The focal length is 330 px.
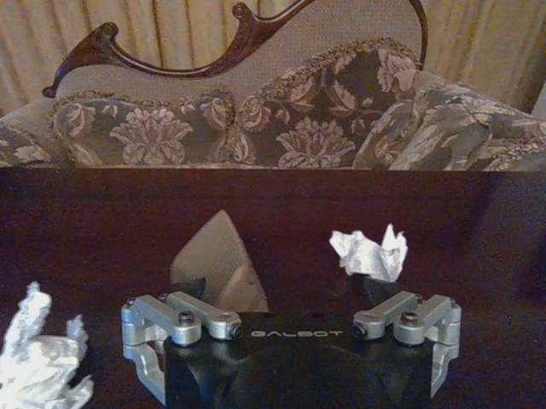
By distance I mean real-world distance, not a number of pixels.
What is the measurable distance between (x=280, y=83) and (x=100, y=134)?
2.393ft

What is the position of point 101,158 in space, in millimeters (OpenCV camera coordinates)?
(-670, -195, 1329)

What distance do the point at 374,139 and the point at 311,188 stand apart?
0.739 meters

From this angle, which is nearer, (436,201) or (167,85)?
(436,201)

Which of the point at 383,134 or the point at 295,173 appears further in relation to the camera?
the point at 383,134

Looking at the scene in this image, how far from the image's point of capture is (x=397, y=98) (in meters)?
1.252

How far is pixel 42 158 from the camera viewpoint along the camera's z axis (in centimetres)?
118.2

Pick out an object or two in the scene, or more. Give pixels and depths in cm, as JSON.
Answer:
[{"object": "crumpled white paper wad", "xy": [38, 362], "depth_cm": 18.0}]

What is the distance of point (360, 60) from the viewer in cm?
122.3

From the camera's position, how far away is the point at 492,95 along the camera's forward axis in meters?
2.106

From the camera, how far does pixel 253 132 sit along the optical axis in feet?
4.297

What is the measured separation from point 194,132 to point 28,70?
137.6cm

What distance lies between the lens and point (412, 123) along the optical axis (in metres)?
0.978

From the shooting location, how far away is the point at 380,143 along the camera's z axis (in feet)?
3.362

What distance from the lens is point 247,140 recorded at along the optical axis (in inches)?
52.03

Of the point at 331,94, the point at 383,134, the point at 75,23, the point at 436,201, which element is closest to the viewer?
the point at 436,201

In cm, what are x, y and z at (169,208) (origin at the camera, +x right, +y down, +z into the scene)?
(-11.1, 0.2, 37.0)

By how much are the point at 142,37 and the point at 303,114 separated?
1203 millimetres
